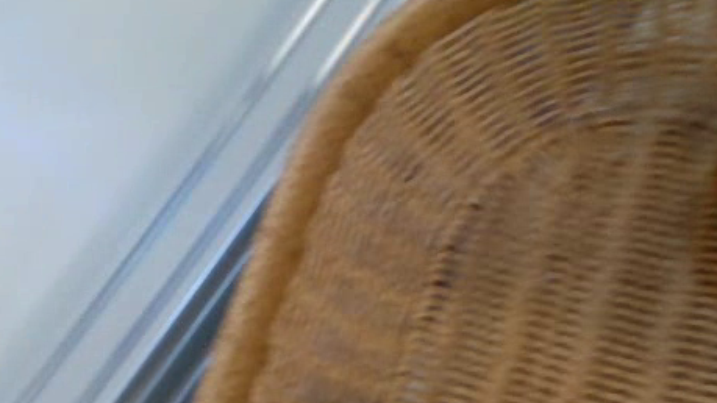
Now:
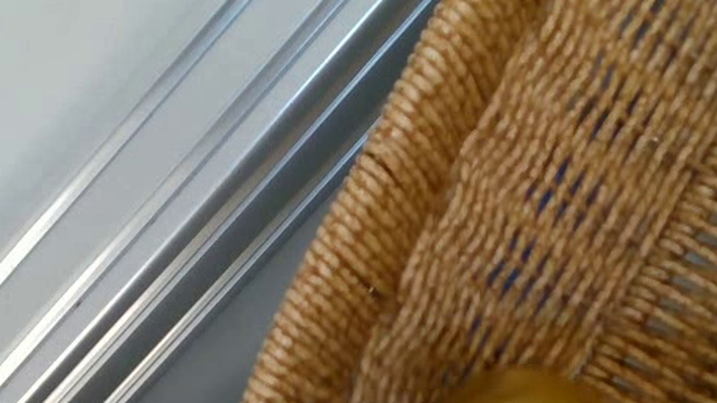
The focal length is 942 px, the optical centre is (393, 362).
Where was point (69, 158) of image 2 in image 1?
[19, 384]
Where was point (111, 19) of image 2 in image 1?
[41, 292]
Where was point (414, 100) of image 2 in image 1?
[245, 308]
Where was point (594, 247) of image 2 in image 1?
[357, 375]
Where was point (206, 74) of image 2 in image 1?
[111, 317]
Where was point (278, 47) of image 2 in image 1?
[157, 295]
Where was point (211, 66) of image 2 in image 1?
[114, 312]
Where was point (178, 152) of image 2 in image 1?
[98, 367]
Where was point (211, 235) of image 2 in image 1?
out of view
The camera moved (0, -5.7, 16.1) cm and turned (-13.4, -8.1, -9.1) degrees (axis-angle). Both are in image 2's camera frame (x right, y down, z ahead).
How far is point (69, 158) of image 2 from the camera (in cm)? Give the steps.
In image 1: (19, 384)
Lens distortion: small
With the camera's turn undone = (19, 384) rotated by (13.4, 8.1, 9.1) degrees = (176, 116)
Parallax in x = 176 − 69 = 107 px
Pixels from centre = 176 − 393 = -217 px
Depth = (focal length × move right − pixels from centre × move ahead) / parallax = (942 × 0 − (-217) × 16.1) / 107 = (0 − (-3493.7)) / 107 = 3493.7 / 107 = 32.7 cm
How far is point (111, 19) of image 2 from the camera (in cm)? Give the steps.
In image 1: (41, 292)
Lens distortion: small
With the camera's turn undone = (41, 292) rotated by (13.4, 8.1, 9.1) degrees = (205, 25)
Parallax in x = 205 − 111 = 94 px
Pixels from centre = 205 − 393 = -188 px
Depth = (focal length × move right − pixels from centre × move ahead) / parallax = (942 × 0 − (-188) × 16.1) / 94 = (0 − (-3026.8)) / 94 = 3026.8 / 94 = 32.2 cm
